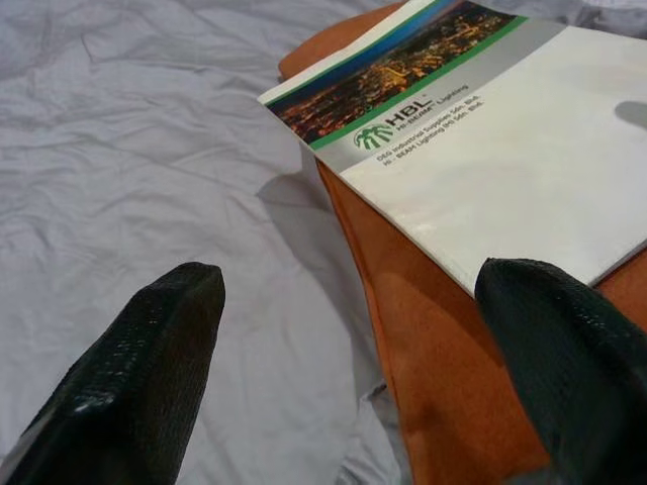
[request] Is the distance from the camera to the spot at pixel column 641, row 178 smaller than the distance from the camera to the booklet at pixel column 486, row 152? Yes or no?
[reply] Yes.
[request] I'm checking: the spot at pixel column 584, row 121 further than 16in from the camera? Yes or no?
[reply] No.
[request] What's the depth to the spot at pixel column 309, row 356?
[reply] 11.7in.
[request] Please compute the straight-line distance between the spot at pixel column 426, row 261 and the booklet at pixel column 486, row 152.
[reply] 3.0in.
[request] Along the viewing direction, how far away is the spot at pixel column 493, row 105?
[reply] 10.1in.
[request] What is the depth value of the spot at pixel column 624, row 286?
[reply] 6.8in.
